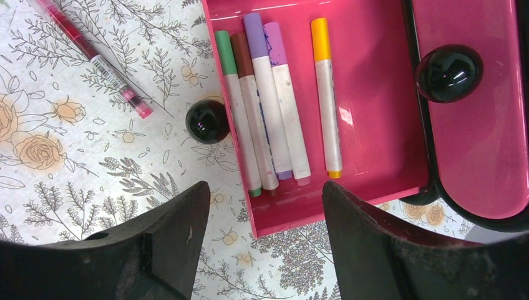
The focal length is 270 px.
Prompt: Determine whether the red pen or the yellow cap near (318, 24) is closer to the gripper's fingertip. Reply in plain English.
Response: The yellow cap is nearest.

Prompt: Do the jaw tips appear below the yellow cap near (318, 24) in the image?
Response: Yes.

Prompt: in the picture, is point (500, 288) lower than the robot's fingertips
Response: Yes.

